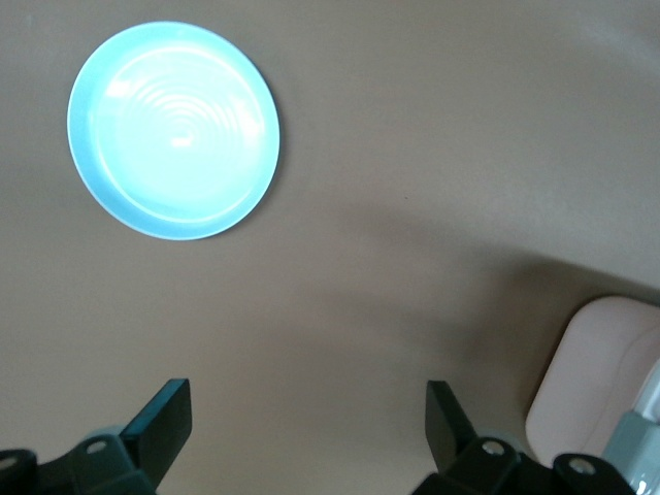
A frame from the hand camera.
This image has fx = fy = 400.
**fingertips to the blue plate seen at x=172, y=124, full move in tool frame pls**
Left 136 millimetres, up 160 millimetres and forward 211 millimetres

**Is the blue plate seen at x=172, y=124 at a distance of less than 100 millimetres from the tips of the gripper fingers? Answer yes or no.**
No

